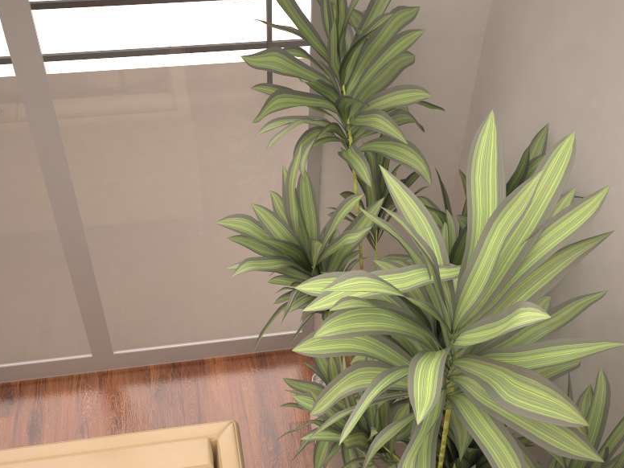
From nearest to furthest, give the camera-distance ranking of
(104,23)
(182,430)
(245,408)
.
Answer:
(182,430) → (104,23) → (245,408)

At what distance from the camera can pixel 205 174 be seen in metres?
2.85

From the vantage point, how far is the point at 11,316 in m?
3.10

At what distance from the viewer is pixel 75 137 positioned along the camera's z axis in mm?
2651

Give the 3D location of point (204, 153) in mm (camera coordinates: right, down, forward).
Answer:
(-416, -310, 2796)

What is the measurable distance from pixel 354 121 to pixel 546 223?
1.11m

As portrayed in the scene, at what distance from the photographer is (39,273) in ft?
9.79

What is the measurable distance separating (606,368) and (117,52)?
188 centimetres

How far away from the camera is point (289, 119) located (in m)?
2.38

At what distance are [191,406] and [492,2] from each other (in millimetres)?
2112

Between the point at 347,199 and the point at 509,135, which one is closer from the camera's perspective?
the point at 347,199

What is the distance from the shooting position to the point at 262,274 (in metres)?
3.23

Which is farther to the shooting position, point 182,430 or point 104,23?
point 104,23

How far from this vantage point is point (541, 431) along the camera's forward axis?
48.4 inches

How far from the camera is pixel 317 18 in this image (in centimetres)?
256

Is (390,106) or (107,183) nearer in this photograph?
(390,106)

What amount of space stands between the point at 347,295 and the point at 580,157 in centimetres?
117

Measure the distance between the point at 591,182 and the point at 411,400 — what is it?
4.10 feet

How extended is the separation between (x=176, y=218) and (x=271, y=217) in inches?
41.4

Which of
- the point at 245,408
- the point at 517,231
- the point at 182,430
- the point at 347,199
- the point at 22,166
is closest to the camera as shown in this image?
the point at 517,231

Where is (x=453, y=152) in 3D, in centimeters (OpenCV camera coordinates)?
(59, -33, 303)

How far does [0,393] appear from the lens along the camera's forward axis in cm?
328

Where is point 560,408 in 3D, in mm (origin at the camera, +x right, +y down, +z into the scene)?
(394, 277, 1113)
